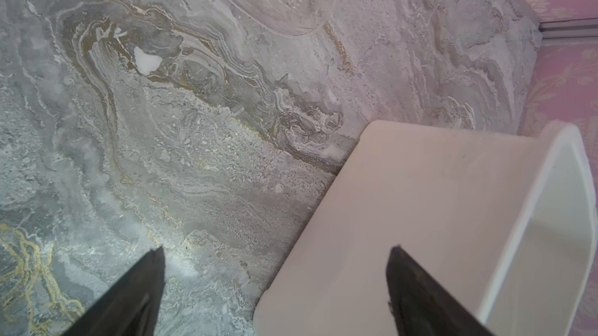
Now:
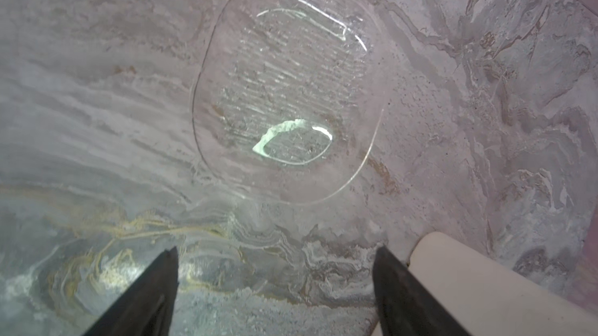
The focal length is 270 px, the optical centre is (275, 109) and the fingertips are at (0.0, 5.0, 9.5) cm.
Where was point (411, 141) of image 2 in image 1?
[364, 33]
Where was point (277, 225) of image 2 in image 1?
[256, 60]
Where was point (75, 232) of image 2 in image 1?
out of view
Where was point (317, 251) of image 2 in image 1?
[285, 98]
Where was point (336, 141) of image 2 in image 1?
[306, 7]
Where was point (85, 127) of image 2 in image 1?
out of view
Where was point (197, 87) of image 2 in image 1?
out of view
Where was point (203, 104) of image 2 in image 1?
out of view
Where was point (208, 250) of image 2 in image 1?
[200, 59]
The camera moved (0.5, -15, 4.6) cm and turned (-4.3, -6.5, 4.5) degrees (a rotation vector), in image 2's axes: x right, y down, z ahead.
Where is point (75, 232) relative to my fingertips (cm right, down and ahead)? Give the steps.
In image 1: out of view, so can't triangulate
Estimated depth ≈ 15.8 cm
Right of the camera ≈ -11.8 cm
Down from the camera ≈ 6.8 cm
Offset = (right, down, depth) - fingertips = (-11.8, 6.8, 15.8) - (0.0, 5.0, 9.5) = (-11.8, 1.8, 6.3) cm
If I closed now, would that point be between the fingertips? no
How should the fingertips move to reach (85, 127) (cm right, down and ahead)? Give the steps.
In image 1: out of view, so can't triangulate
Estimated depth ≈ 15.2 cm
Right of the camera = (x - centre x) * depth / focal length = (85 - 275) * 15.2 / 270 = -10.7 cm
Down from the camera = (y - centre y) * depth / focal length = (127 - 109) * 15.2 / 270 = 1.0 cm
Offset = (right, down, depth) - fingertips = (-10.7, 1.0, 15.2) - (0.0, 5.0, 9.5) = (-10.7, -4.0, 5.7) cm
If I closed now, would that point be between the fingertips? no
